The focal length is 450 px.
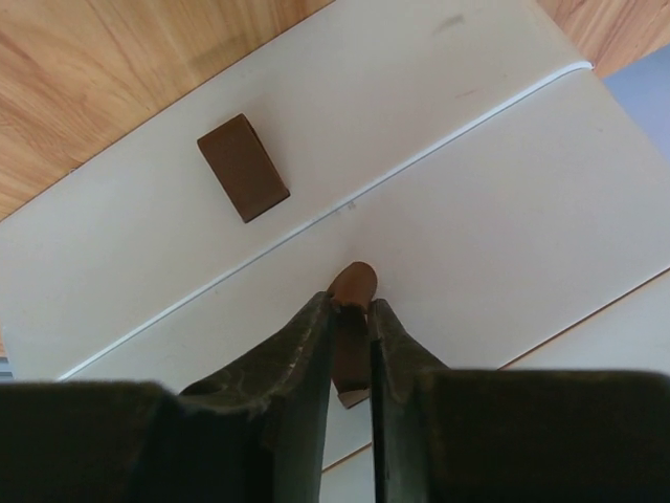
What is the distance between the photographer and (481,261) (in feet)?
0.486

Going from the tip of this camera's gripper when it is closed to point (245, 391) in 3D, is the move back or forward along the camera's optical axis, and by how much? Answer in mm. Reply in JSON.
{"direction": "back", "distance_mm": 77}

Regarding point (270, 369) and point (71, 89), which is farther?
point (71, 89)

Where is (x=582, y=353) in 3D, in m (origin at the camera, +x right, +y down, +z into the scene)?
(0.078, 0.032, 0.136)

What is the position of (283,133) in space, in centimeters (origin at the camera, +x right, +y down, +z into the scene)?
(-1.9, -4.5, 17.2)

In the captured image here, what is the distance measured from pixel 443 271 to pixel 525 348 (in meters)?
0.036

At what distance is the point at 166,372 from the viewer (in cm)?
16.8

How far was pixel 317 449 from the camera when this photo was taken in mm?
104

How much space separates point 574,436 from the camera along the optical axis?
0.099 ft

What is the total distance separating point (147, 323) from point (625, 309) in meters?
0.167

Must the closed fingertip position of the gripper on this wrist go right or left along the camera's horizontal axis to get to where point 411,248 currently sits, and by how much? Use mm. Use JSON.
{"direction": "right", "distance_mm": 22}

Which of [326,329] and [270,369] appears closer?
[270,369]

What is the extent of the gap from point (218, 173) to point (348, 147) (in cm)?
4.9

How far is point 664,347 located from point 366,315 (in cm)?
9.4

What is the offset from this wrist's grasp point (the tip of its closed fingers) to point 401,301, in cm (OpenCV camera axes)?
(1.8, 0.0, 0.5)

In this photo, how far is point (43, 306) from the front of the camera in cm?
18.7

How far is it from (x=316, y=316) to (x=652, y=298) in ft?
0.352

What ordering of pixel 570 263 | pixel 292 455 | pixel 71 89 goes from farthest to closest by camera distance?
pixel 71 89
pixel 570 263
pixel 292 455

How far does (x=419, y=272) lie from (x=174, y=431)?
0.122 meters

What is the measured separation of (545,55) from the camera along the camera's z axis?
154 mm

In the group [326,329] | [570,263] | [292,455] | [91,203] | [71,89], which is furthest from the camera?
[91,203]

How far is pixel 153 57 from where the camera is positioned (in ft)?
0.541

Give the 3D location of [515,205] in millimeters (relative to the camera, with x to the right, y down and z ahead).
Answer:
(61, -15, 148)

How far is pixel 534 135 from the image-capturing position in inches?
5.92

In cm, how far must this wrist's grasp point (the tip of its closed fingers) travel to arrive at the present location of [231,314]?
4.5

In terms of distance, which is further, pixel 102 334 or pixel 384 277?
pixel 102 334

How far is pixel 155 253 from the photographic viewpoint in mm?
177
